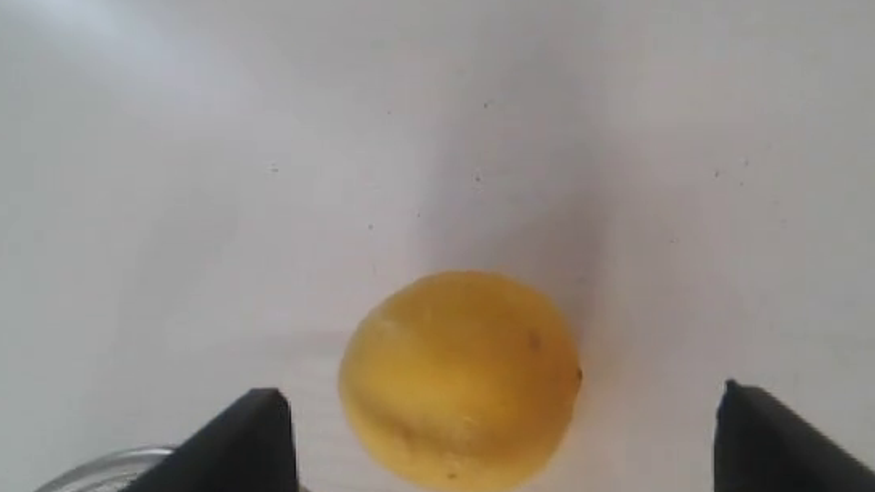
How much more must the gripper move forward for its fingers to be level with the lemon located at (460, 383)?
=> approximately 2.1 inches
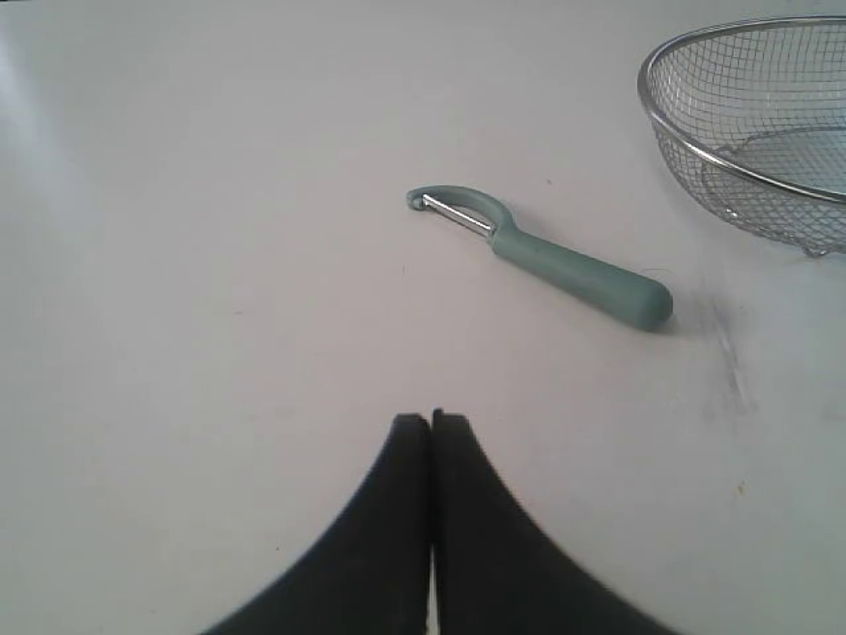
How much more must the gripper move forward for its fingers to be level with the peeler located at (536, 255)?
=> approximately 8.6 inches
